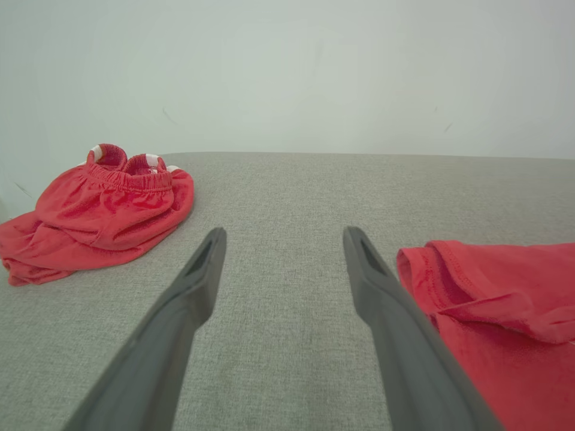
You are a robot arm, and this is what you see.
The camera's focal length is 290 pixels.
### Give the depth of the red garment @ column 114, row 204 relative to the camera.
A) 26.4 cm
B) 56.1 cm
A

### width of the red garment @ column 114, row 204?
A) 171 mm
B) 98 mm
A

